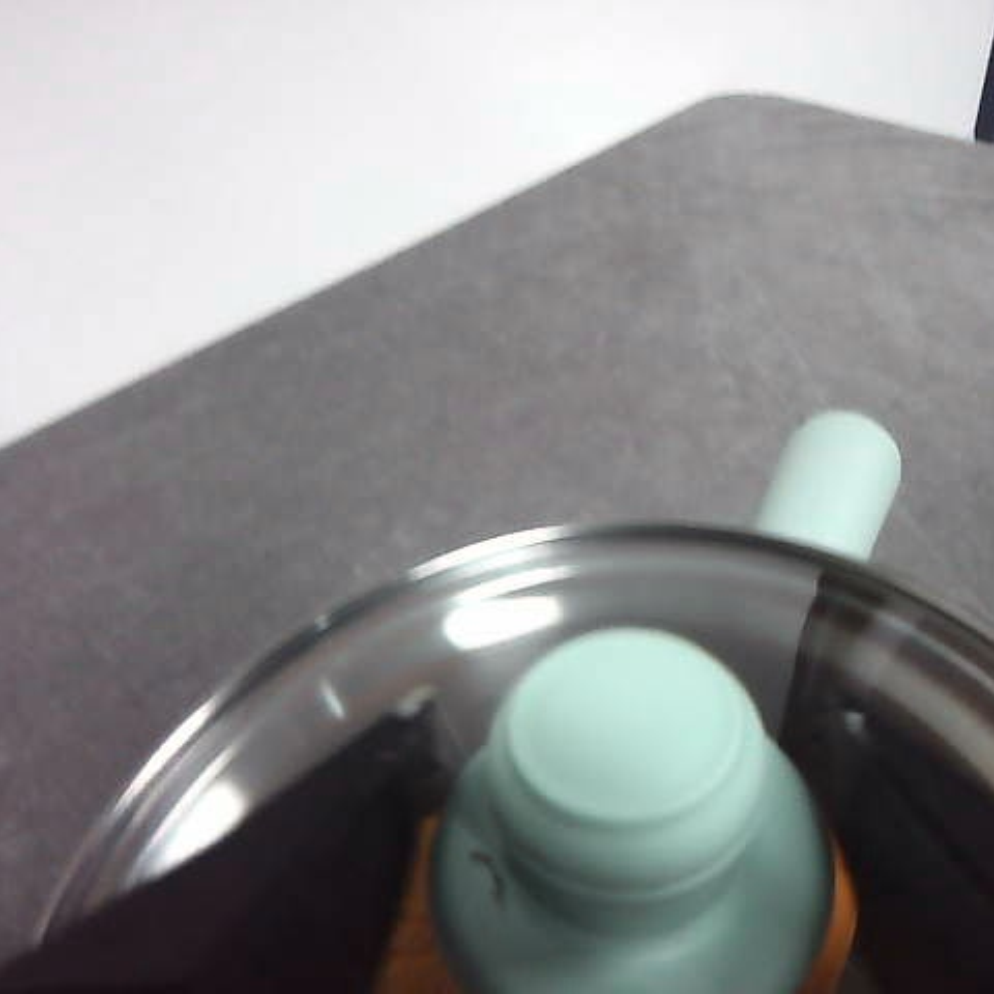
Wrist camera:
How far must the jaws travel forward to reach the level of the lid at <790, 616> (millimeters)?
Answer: 37 mm
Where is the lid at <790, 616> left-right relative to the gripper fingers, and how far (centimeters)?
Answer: right: 2.6 cm
